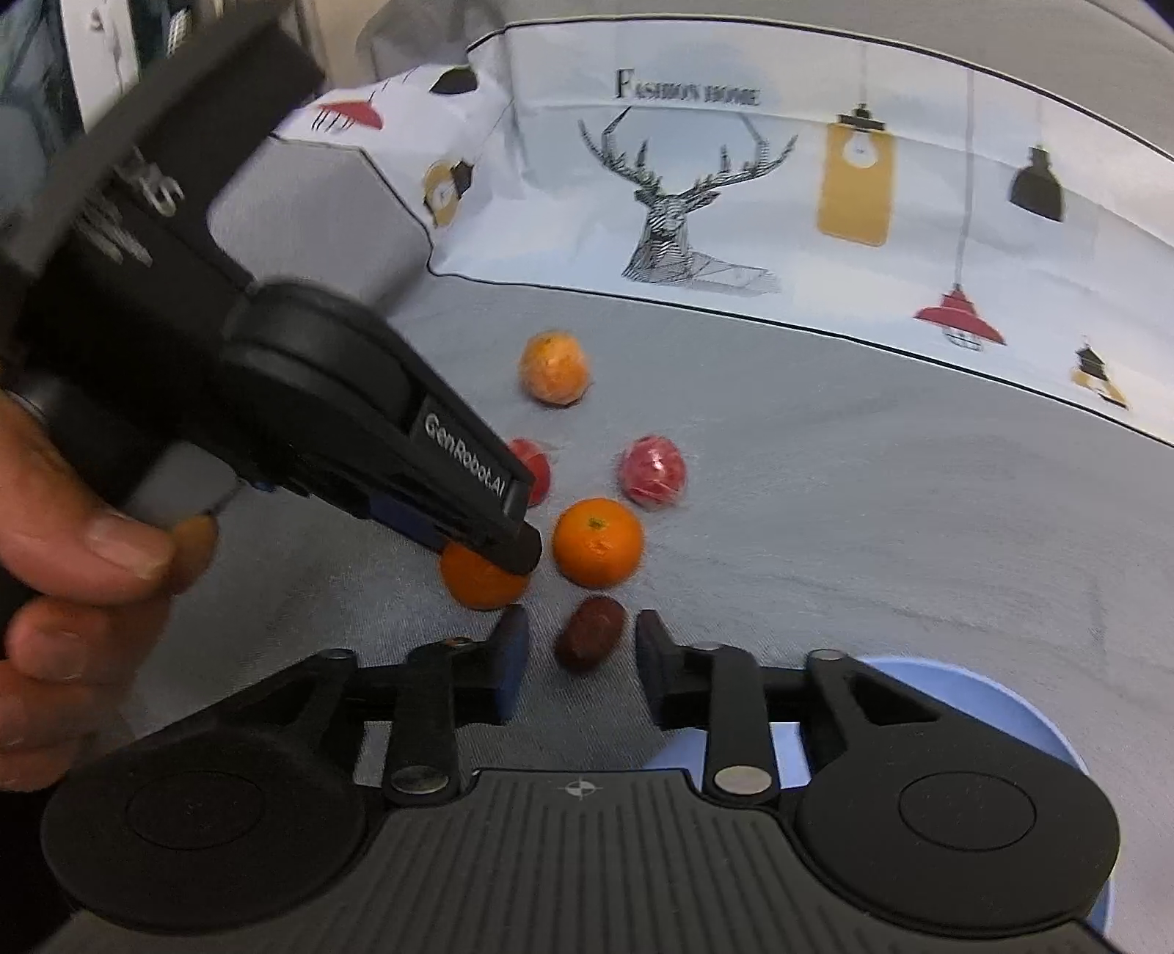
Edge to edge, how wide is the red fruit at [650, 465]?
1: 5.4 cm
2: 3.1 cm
2: 3.1 cm

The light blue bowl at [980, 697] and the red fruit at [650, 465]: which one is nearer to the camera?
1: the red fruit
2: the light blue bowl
2: the light blue bowl

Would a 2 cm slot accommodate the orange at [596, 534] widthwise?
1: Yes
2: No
2: No

